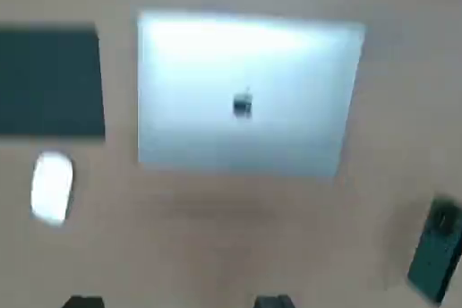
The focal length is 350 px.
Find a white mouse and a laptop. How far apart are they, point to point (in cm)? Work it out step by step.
White mouse: at (53, 175), depth ≈ 54.3 cm
Laptop: at (246, 96), depth ≈ 49.7 cm
Gap in the image plane ≈ 31.8 cm
Depth gap = 54.3 - 49.7 = 4.6 cm
Total distance = √(gap in the image plane² + depth gap²) = √(31.8² + 4.6²) = 32.1 cm
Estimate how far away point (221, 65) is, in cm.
48.6
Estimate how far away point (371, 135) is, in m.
0.516
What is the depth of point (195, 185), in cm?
55.5
